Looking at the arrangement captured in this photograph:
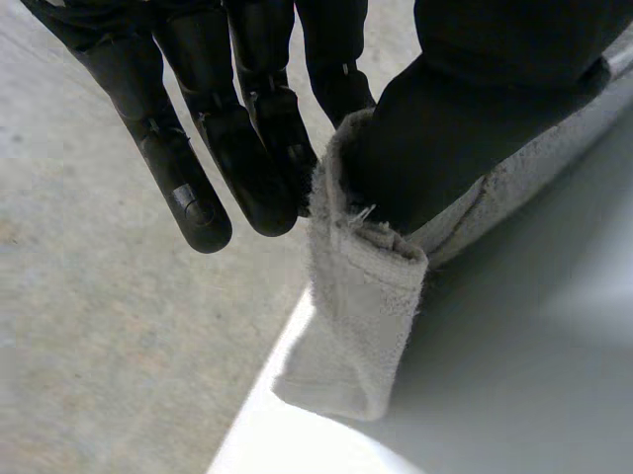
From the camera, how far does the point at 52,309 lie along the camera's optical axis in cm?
52.9

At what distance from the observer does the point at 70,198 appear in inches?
22.45

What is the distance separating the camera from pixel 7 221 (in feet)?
1.763

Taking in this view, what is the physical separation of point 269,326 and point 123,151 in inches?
14.24

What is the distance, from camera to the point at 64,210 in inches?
22.21

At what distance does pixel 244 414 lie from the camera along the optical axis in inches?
21.00

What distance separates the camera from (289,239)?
0.664 metres

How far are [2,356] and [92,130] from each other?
34.5 cm

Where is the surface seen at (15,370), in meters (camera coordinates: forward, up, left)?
(0.500, -0.170, 0.393)

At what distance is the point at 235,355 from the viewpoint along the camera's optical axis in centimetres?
59.1

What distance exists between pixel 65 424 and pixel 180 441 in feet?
0.487

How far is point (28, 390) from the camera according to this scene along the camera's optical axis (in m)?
0.499

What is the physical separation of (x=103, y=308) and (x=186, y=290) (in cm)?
11.5

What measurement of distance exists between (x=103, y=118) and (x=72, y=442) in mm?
473

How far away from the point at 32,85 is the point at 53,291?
1.062 ft

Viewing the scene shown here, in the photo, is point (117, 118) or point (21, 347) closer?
point (21, 347)

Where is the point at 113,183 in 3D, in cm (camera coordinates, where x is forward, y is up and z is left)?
(59.5, 8.8, 31.5)

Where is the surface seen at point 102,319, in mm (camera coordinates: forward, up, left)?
(546, -112, 304)

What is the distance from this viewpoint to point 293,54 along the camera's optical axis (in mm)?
757
